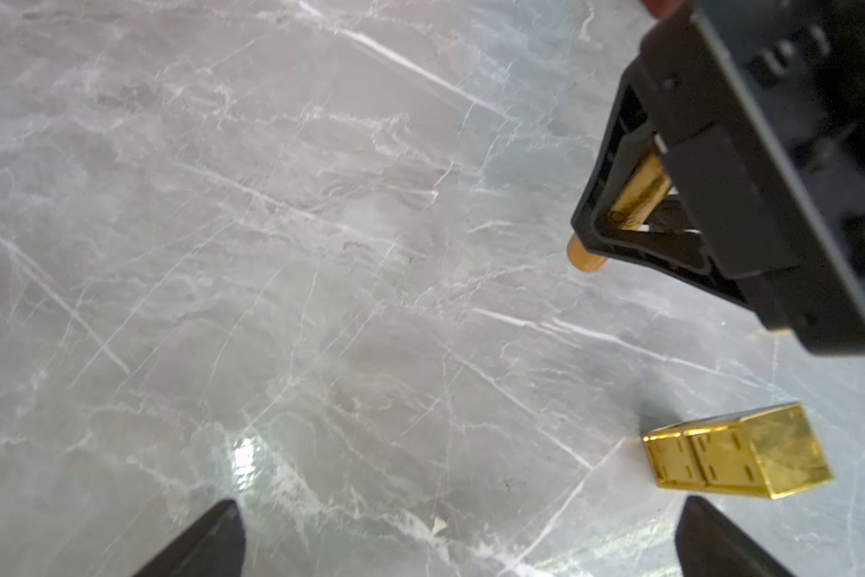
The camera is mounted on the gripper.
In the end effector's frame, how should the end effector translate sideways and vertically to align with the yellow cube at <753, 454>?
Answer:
89 mm right, 22 mm down.
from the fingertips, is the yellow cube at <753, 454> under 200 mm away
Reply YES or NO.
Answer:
YES.
